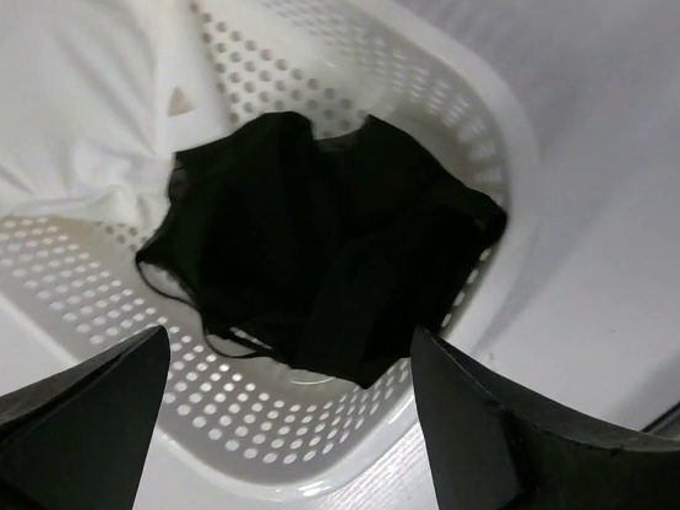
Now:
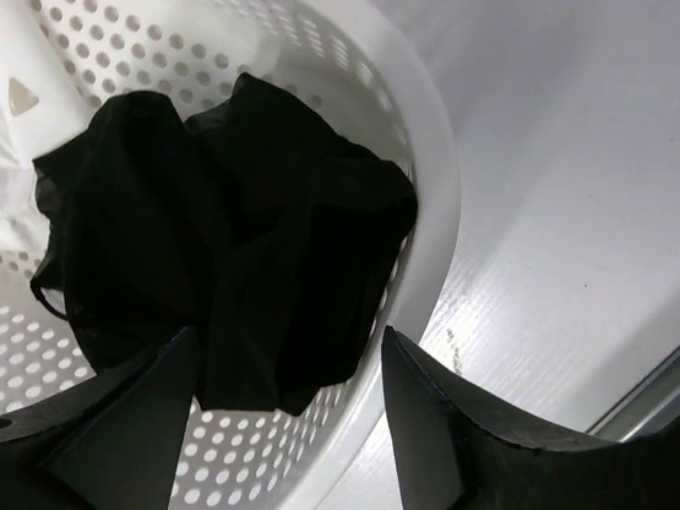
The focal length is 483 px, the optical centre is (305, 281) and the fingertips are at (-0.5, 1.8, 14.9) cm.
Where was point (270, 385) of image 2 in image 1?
[359, 349]
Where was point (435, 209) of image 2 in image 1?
[518, 231]
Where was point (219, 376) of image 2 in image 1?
[316, 337]
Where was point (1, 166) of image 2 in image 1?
[142, 154]
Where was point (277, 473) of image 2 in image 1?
[332, 441]
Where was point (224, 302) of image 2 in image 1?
[336, 277]
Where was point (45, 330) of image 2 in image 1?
[137, 297]
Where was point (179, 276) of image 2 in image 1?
[292, 258]
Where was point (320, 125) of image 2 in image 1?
[431, 160]
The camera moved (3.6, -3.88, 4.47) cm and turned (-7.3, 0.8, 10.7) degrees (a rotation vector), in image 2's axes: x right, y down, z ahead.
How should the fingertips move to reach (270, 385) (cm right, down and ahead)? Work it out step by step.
Match in image 1: (359, 349)
Lens distortion: small
With the camera's turn undone = (359, 349) rotated by (7.3, -0.8, -10.7) degrees = (358, 277)
Disparity in y = 277 - 385 = -108 px
Pixels from centre = 277 - 281 = -4 px
Depth = (focal length × move down - pixels from centre × move ahead) / disparity = (483 × (-3.88) - (-4) × 4.47) / (-108) = (-1874.04 - (-17.88)) / (-108) = -1856.16 / (-108) = 17.2 cm
Right of the camera = (x - centre x) × depth / focal length = (270 - 305) × 17.2 / 483 = -1.2 cm
Down from the camera = (y - centre y) × depth / focal length = (385 - 281) × 17.2 / 483 = 3.7 cm
From the fingertips = (right, down, depth) - fingertips = (-1.2, 3.7, 17.2) - (-0.5, 1.8, 14.9) = (-0.7, 1.9, 2.3) cm
Is that point where the fingertips would close? no
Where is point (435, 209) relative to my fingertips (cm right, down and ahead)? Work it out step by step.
Match in image 1: (518, 231)
Lens distortion: small
With the camera's turn undone = (518, 231) rotated by (7.3, -0.8, -10.7) degrees = (497, 129)
Disparity in y = 129 - 209 = -80 px
Pixels from centre = 129 - 281 = -152 px
Depth = (focal length × move down - pixels from centre × move ahead) / disparity = (483 × (-3.88) - (-152) × 4.47) / (-80) = (-1874.04 - (-679.44)) / (-80) = -1194.6 / (-80) = 14.9 cm
Right of the camera = (x - centre x) × depth / focal length = (435 - 305) × 14.9 / 483 = 4.0 cm
Down from the camera = (y - centre y) × depth / focal length = (209 - 281) × 14.9 / 483 = -2.2 cm
From the fingertips = (right, down, depth) - fingertips = (4.0, -2.2, 14.9) - (-0.5, 1.8, 14.9) = (4.5, -4.0, 0.0) cm
Is that point where the fingertips would close? no
